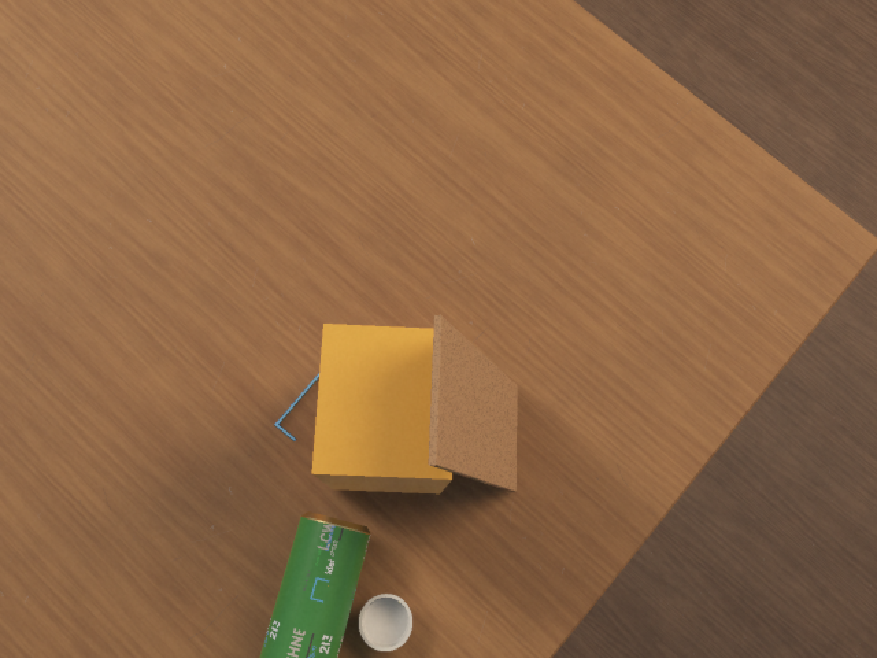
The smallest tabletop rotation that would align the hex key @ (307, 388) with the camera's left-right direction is 52 deg.
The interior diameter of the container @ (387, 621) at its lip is 3 cm.
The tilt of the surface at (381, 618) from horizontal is 0 deg.
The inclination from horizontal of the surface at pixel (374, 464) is 0 deg.
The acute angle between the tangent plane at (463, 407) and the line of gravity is 20 deg.
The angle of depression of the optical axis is 75 deg.
